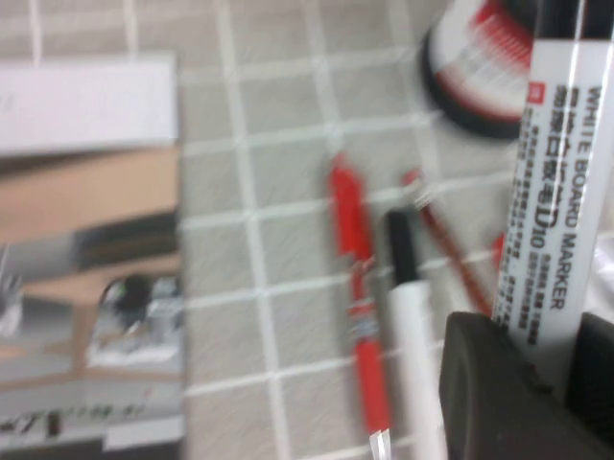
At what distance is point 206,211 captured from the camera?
287 mm

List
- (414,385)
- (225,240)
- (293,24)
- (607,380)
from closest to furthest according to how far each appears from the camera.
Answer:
(607,380), (414,385), (225,240), (293,24)

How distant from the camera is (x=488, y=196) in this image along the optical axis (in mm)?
301

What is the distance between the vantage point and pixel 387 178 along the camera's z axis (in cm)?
29.9

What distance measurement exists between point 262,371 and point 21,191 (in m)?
0.143

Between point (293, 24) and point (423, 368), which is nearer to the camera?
point (423, 368)

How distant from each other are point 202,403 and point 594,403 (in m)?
0.198

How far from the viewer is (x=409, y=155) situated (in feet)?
0.994

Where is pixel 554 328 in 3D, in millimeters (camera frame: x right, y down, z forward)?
(46, 16, 106)

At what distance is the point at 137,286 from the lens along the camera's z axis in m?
0.271

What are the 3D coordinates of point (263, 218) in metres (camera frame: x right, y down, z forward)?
(-0.019, -0.010, 0.289)

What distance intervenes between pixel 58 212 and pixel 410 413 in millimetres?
189

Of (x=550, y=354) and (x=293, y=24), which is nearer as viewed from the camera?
(x=550, y=354)

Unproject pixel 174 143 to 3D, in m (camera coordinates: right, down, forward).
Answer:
(-0.064, -0.048, 0.291)

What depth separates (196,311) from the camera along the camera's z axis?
27.4 centimetres

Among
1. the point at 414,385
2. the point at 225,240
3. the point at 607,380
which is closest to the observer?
the point at 607,380

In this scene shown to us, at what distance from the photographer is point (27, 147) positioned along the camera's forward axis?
285 millimetres

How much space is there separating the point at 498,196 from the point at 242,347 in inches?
5.95

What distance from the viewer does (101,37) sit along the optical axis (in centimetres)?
30.5

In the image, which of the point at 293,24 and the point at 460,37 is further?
the point at 293,24

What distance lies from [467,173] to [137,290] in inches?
6.90

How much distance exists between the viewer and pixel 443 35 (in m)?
0.277

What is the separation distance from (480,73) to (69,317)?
8.51 inches
